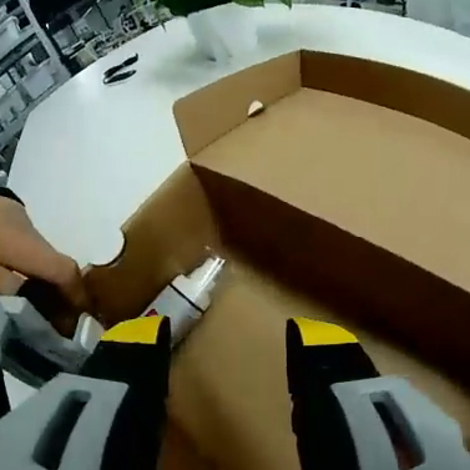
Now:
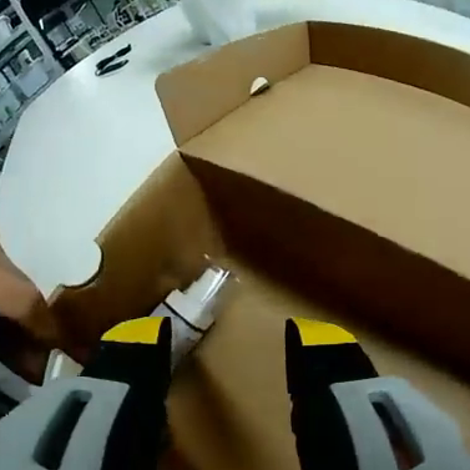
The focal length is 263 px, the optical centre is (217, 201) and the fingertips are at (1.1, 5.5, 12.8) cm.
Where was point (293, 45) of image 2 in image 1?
[286, 72]
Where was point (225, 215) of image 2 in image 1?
[226, 218]
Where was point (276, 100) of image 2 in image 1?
[272, 121]
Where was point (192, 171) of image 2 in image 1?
[199, 179]
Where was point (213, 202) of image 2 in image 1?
[216, 207]
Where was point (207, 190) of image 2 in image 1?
[211, 196]
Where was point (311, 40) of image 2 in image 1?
[302, 67]
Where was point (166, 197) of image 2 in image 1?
[177, 199]
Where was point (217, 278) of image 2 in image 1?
[215, 265]
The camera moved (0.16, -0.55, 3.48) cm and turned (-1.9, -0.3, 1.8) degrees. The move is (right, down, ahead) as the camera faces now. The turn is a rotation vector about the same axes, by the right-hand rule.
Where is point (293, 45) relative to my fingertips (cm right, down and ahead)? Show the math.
Same point in image 1: (286, 72)
Lens distortion: too large to triangulate
Estimated depth ≈ 17.2 cm
Right of the camera ≈ 5.9 cm
Down from the camera ≈ -12.2 cm
From the fingertips = (right, down, depth) - fingertips = (5.9, -12.2, 17.2) - (1.1, 5.5, 12.8) = (4.8, -17.7, 4.4) cm
Is that point where the fingertips would close? no
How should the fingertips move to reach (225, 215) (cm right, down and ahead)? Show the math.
Same point in image 1: (226, 218)
Lens distortion: small
Corrected for the turn = (226, 218) rotated by (1.9, 0.3, -1.8) degrees = (228, 209)
Parallax in y = 209 - 215 = -6 px, too small to triangulate
Estimated depth ≈ 15.0 cm
Right of the camera = (x - centre x) * depth / focal length = (225 - 217) * 15.0 / 263 = 0.5 cm
Down from the camera = (y - centre y) * depth / focal length = (215 - 201) * 15.0 / 263 = 0.8 cm
From the fingertips = (right, down, depth) - fingertips = (0.5, 0.8, 15.0) - (1.1, 5.5, 12.8) = (-0.6, -4.7, 2.2) cm
Is that point where the fingertips would close? no
